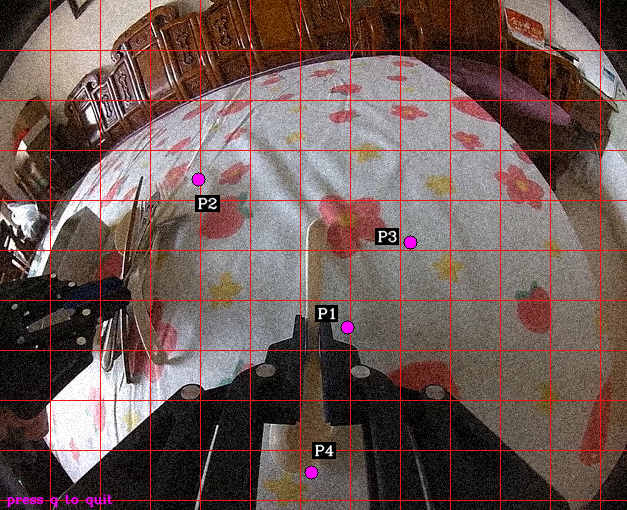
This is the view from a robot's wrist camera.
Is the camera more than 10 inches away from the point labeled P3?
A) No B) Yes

A

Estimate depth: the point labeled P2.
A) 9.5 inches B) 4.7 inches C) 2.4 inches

A

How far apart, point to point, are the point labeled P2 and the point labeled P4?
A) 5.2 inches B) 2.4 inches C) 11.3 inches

C

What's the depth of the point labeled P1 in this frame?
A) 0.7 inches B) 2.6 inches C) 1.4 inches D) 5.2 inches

D

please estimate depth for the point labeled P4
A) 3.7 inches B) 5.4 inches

A

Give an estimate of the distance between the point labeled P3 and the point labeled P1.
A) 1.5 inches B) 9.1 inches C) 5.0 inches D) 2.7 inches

D

